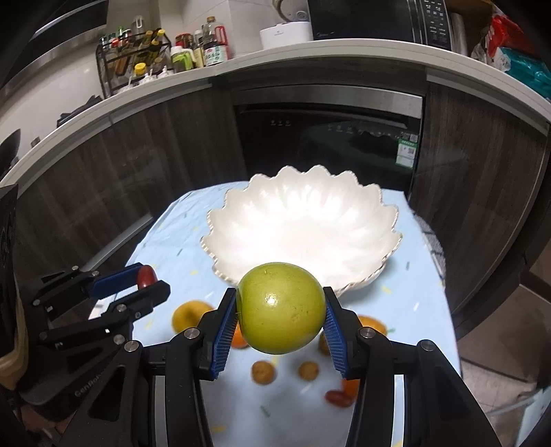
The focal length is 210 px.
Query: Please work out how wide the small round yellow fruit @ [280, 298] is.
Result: approx. 4.3 centimeters
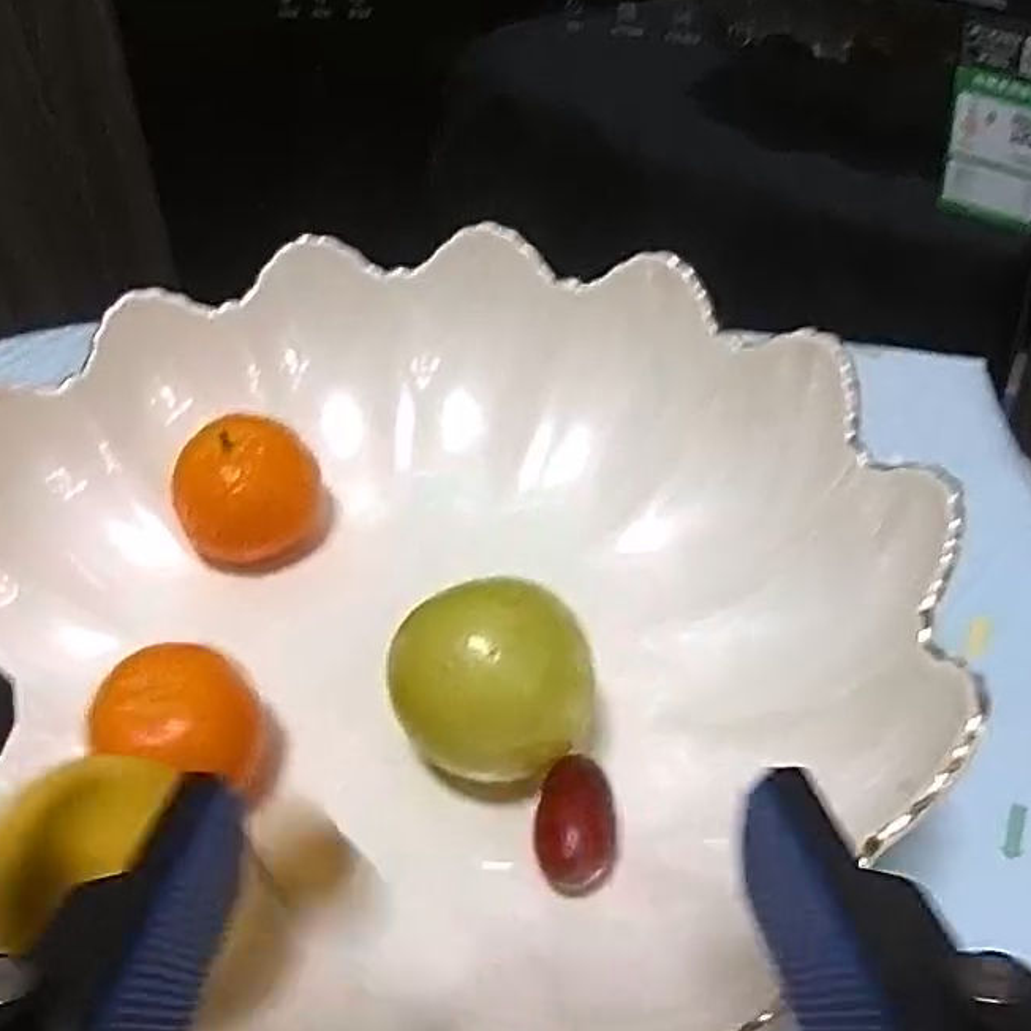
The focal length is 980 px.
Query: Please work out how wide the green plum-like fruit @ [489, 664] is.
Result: approx. 4.7 centimeters
